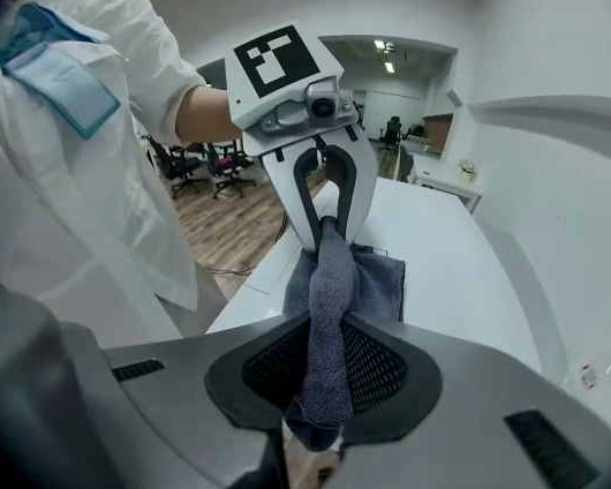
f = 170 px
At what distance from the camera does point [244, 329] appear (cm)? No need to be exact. About 9 cm from the camera.
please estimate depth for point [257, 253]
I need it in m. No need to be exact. Its depth is about 1.53 m.
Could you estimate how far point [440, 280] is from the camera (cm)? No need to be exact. About 15 cm.
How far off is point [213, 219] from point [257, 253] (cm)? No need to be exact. approx 79 cm
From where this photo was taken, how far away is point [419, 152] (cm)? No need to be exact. I'd say 192 cm.
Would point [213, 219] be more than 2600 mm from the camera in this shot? no
